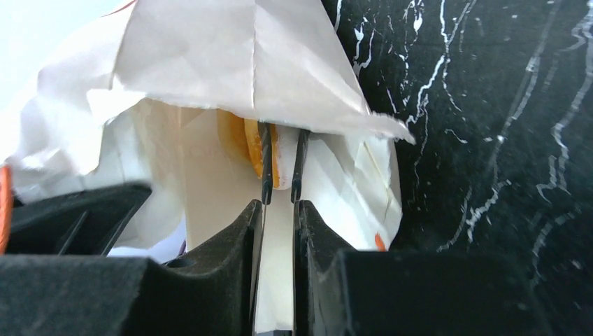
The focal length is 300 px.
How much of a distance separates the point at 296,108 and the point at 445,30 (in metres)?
0.091

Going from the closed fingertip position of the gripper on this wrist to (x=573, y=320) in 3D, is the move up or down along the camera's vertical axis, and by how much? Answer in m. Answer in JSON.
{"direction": "down", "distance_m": 0.036}

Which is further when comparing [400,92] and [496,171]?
[400,92]

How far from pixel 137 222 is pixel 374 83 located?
187 millimetres

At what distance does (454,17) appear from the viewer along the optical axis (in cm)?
14.5

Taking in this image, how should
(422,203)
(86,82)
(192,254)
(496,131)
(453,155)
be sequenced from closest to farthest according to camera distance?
(192,254)
(86,82)
(496,131)
(453,155)
(422,203)

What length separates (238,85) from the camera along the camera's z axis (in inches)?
4.83

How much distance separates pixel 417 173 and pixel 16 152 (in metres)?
0.180

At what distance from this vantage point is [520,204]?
0.121 metres

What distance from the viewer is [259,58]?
0.133 m

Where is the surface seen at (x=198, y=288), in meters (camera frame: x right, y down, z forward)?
(-0.015, 0.018, 0.046)

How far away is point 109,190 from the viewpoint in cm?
17.5

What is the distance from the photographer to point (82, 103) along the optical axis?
10.6 centimetres

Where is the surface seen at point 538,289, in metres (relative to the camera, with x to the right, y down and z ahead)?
(0.094, 0.046, 0.117)

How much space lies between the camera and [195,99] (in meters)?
0.113

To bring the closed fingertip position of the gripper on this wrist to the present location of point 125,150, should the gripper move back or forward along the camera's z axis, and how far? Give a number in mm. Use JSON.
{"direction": "forward", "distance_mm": 27}

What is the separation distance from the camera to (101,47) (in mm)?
111

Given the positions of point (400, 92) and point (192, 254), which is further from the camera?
point (400, 92)

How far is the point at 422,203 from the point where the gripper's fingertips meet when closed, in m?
0.081

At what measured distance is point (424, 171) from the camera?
0.548 feet

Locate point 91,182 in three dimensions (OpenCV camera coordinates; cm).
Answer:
(-11.8, 0.6, 17.3)

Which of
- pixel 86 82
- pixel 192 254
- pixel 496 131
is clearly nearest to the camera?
pixel 192 254

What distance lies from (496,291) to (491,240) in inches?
4.77

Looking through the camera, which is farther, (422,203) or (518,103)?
(422,203)

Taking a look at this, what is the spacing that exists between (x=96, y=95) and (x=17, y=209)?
11.1 centimetres

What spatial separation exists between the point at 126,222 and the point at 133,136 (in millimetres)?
57

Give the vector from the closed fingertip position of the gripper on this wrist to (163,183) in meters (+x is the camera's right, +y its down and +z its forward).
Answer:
(-0.083, -0.008, 0.059)
